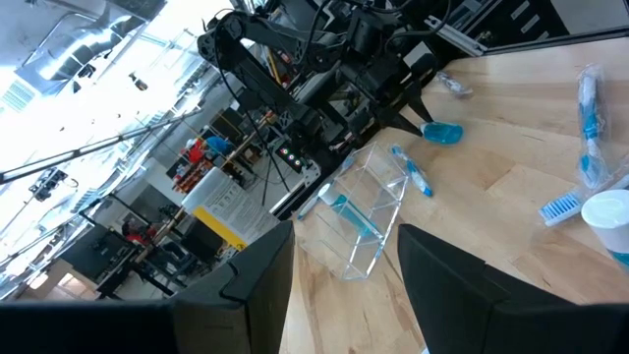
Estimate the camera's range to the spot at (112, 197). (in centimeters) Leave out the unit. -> 366.2
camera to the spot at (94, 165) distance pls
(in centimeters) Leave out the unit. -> 363.2
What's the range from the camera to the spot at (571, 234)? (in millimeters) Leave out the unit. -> 201
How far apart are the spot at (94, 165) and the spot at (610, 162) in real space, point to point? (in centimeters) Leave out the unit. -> 439.8
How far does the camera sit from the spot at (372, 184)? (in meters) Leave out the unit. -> 0.418
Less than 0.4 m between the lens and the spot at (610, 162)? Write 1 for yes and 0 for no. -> 1
